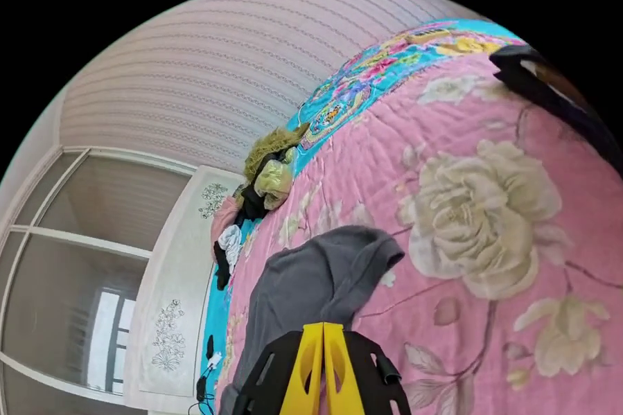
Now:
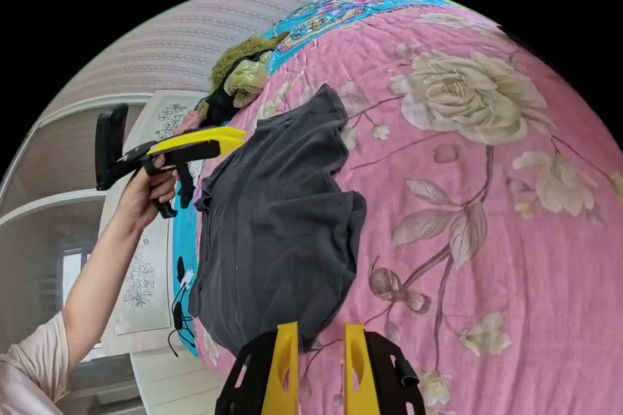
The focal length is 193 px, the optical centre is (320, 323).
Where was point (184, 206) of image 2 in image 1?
[220, 287]
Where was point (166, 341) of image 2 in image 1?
[186, 411]
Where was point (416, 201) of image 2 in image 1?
[411, 370]
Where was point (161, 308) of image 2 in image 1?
[187, 378]
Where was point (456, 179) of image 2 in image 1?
[452, 346]
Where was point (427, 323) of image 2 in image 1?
out of view
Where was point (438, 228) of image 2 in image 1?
[428, 399]
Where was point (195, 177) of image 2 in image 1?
[231, 265]
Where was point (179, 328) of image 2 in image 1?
[200, 401]
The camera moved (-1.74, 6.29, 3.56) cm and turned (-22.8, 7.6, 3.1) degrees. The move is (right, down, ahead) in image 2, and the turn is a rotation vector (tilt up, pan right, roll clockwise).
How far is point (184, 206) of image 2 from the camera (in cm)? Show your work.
Same point in image 1: (220, 287)
Lens distortion: too large to triangulate
Estimated depth ≈ 63.9 cm
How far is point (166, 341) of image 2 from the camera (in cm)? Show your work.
Same point in image 1: (186, 411)
Lens distortion: too large to triangulate
Estimated depth ≈ 77.1 cm
